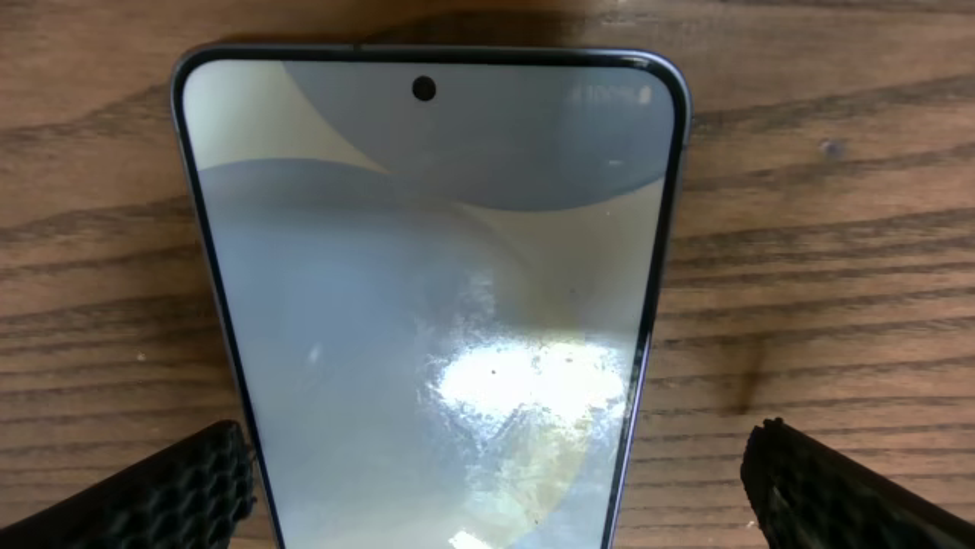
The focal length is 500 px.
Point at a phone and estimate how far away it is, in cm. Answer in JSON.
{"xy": [434, 183], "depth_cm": 7.6}
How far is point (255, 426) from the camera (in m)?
0.097
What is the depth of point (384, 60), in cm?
6.9
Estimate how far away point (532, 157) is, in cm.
7.4
